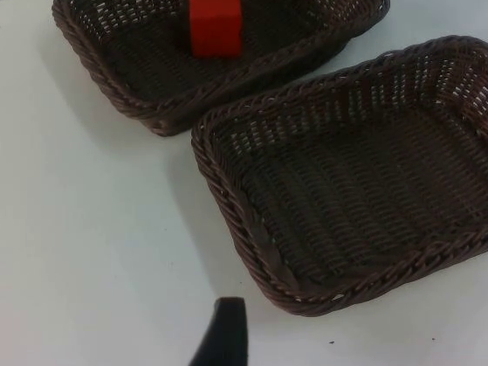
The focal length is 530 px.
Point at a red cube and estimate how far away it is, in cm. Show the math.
Position in the image: (215, 9)
Endpoints: (190, 20), (241, 20)
Size in the image = 241 − 190 = 51 px
Physical size ≈ 4.8 cm
Depth = focal length × physical size ÷ size in the image = 530 × 4.8 ÷ 51 = 49.9 cm
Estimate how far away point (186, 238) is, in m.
0.46
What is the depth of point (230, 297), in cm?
41.7
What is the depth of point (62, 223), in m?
0.46
